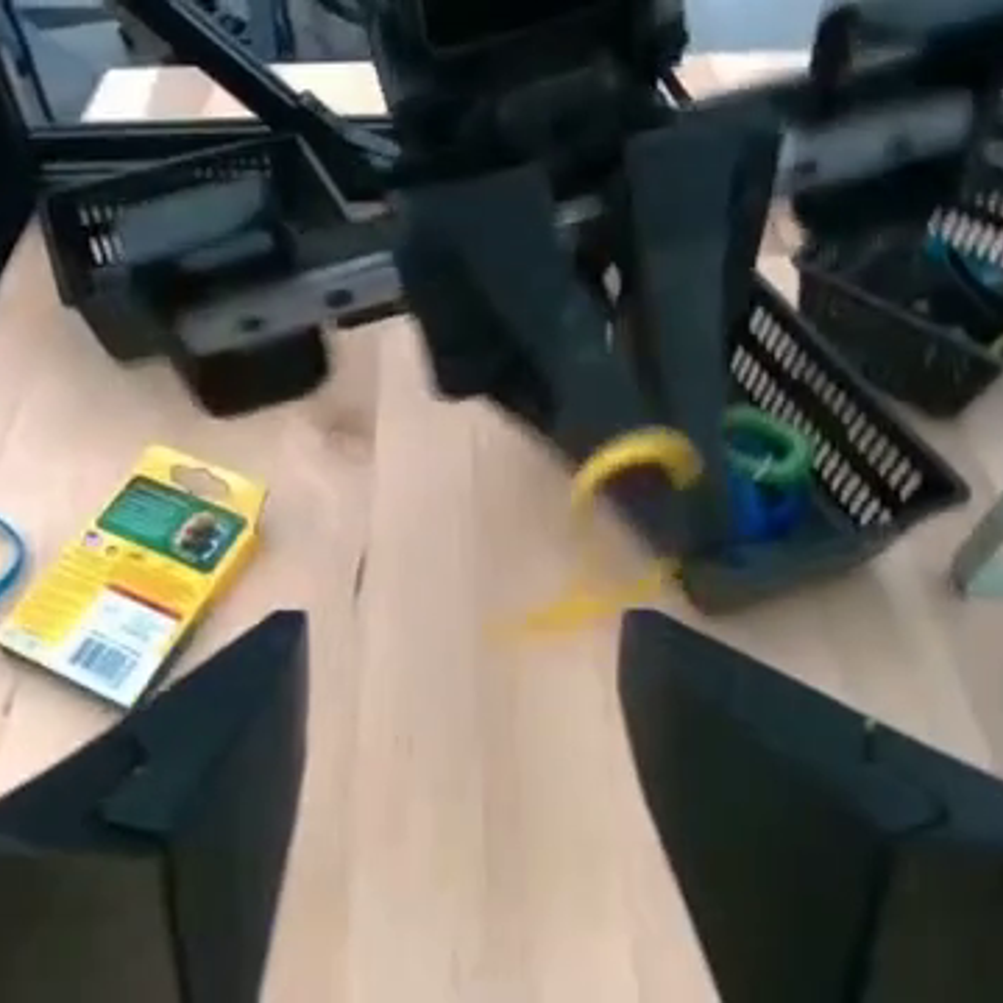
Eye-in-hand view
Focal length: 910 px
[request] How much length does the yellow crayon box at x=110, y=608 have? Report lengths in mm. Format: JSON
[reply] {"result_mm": 113}
